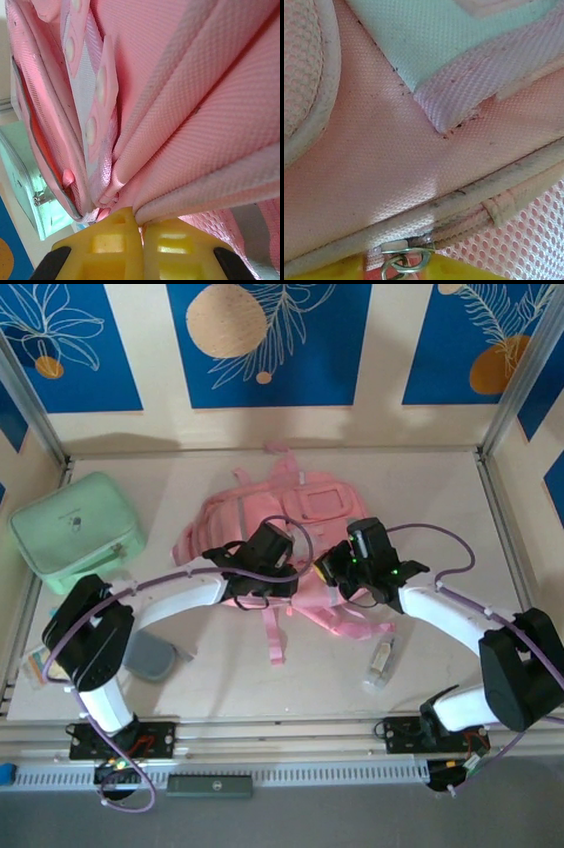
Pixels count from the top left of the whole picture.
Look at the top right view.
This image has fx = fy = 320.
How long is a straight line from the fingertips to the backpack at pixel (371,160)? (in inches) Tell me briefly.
The distance separating the backpack at pixel (371,160) from the fingertips is 1.4 inches.

